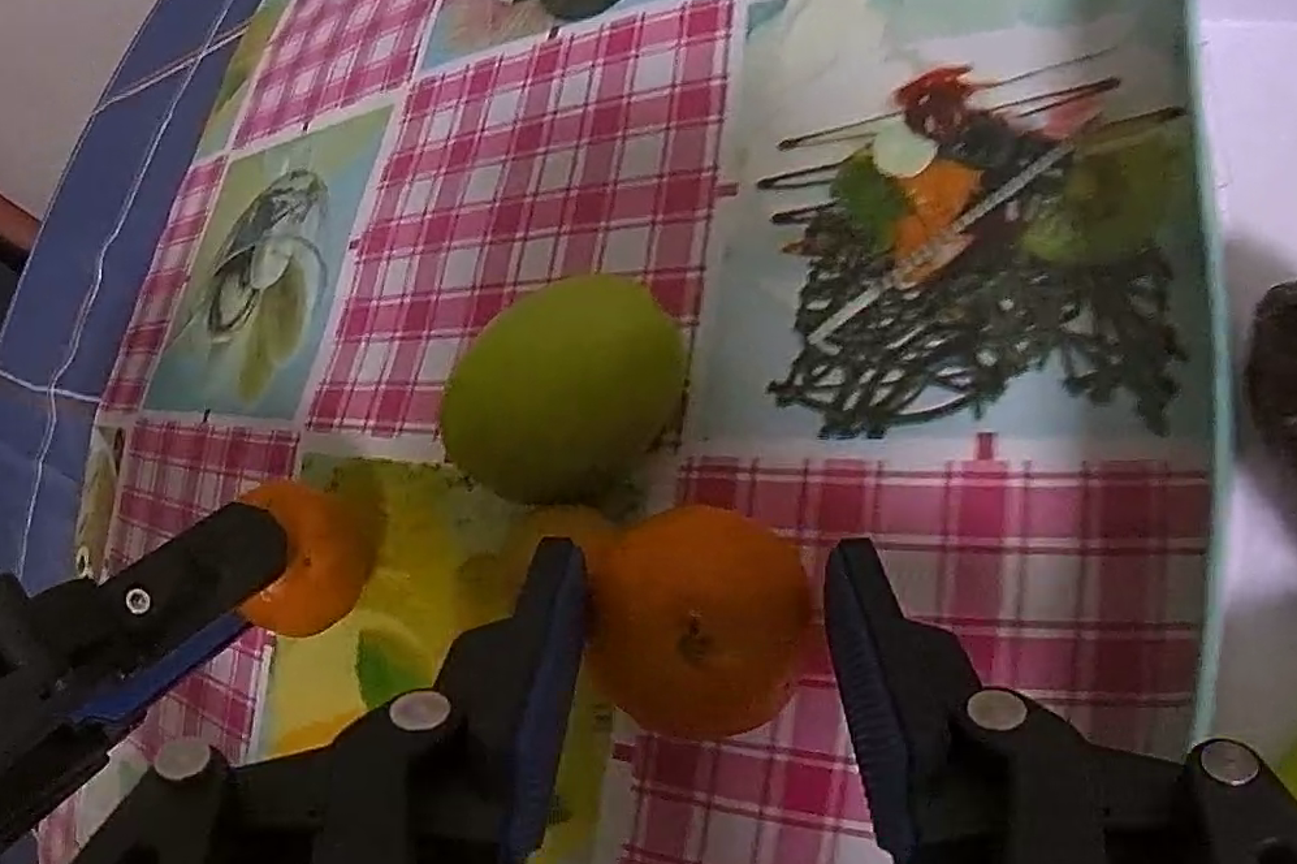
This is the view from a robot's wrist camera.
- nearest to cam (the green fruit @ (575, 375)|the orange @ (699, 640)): The orange.
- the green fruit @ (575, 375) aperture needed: 4.7 cm.
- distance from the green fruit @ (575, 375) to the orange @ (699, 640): 5.2 cm.
